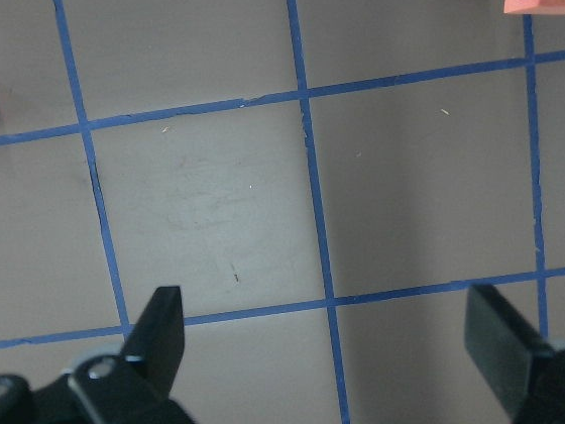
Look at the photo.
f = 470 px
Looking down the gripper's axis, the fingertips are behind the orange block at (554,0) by 23 cm.
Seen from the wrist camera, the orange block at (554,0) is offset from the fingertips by 18 cm right.
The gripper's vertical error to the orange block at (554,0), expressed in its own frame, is 13 cm up.
